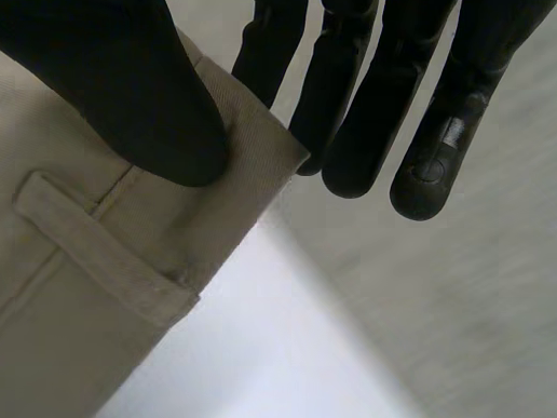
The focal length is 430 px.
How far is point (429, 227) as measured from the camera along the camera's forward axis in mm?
609

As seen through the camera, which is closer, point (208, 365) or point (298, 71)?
point (208, 365)

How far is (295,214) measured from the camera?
0.704 meters

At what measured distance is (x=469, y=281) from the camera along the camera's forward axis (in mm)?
589

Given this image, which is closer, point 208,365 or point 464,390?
point 208,365

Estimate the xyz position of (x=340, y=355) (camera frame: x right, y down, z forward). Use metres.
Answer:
(0.085, 0.201, 0.582)

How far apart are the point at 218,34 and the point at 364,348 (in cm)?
58.0

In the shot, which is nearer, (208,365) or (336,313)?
(208,365)

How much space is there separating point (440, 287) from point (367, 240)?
0.125 metres

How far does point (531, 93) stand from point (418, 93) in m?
0.144

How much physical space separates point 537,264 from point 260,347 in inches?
14.80

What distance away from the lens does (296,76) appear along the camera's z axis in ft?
2.261

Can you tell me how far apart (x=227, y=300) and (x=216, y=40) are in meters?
0.479

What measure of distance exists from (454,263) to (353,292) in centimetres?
15.9

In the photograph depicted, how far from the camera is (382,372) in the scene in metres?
0.625

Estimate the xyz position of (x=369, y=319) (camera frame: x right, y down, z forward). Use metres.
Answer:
(0.141, 0.171, 0.656)

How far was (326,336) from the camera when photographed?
59.3 centimetres

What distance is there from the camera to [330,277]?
26.81 inches

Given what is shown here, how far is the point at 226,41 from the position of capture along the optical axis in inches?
29.29

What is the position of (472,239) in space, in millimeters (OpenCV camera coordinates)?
(269, 42, 584)

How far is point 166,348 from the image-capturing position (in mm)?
414
